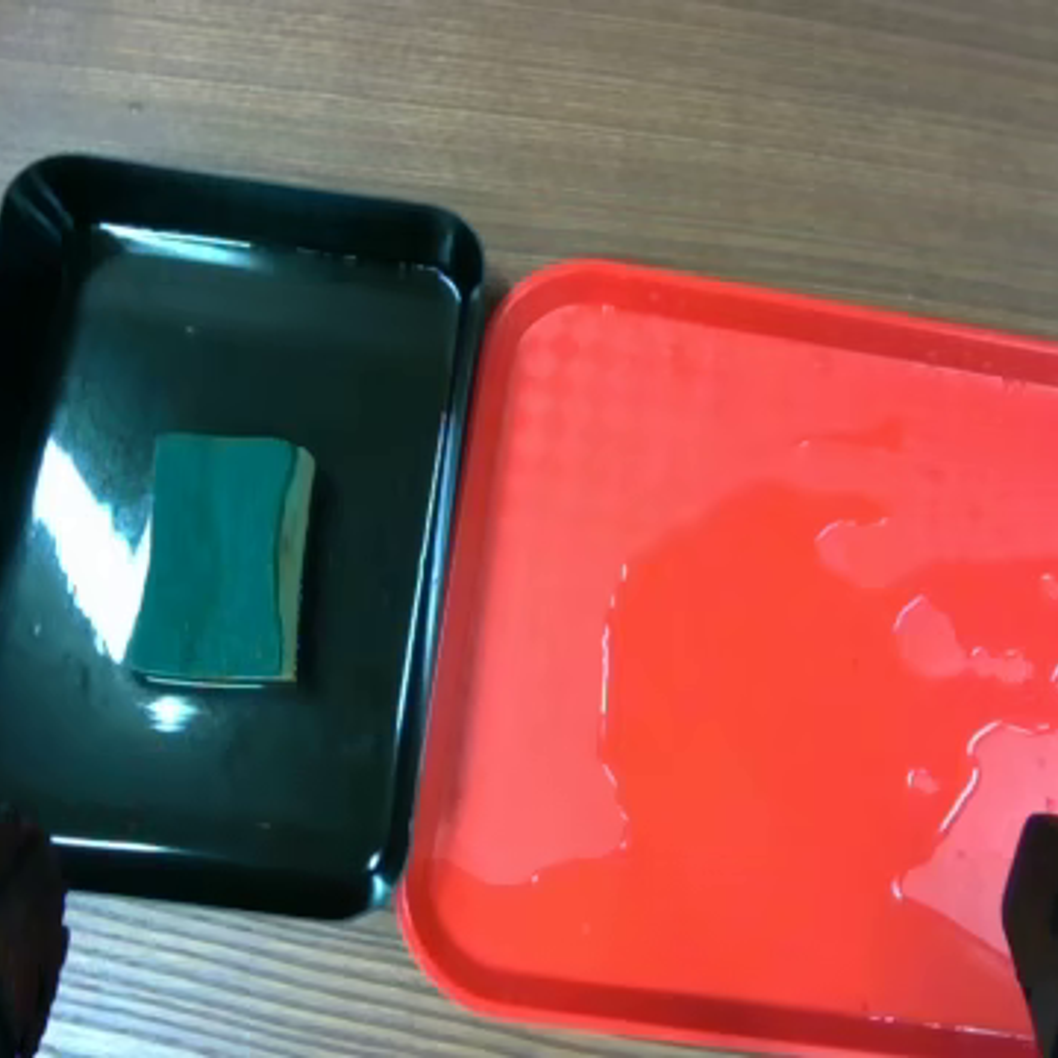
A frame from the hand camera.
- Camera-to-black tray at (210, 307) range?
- 0.398 m
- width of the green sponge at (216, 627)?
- 0.054 m
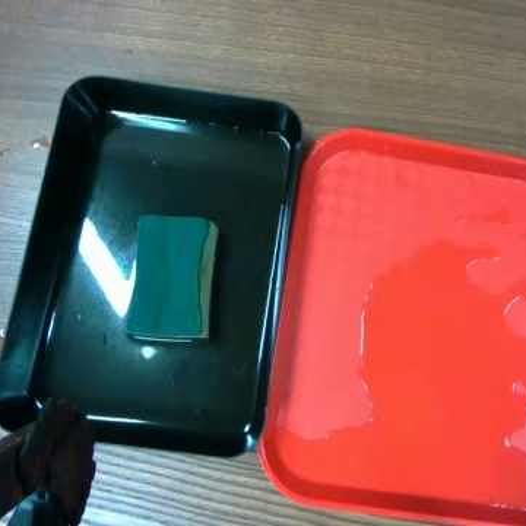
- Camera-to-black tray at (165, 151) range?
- 0.398 m
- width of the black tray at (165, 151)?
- 0.186 m
